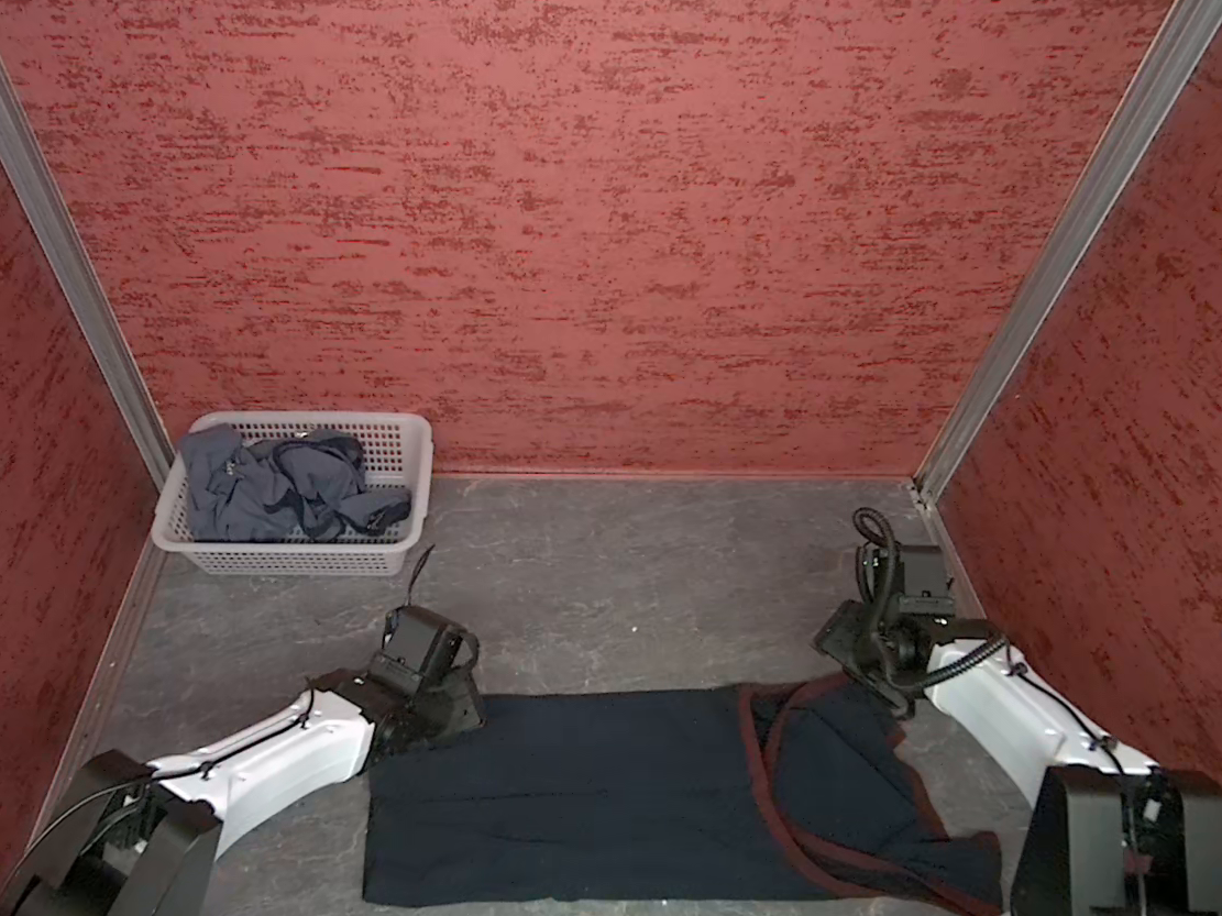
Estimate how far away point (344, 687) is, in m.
0.655
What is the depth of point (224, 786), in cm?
49.2
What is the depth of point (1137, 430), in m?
0.872
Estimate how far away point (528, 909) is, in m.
0.837
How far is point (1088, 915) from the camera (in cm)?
44.9
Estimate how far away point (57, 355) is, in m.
0.979
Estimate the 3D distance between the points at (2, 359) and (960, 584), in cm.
129.2
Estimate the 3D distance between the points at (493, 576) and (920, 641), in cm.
59.1
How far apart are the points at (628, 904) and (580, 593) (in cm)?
41.1
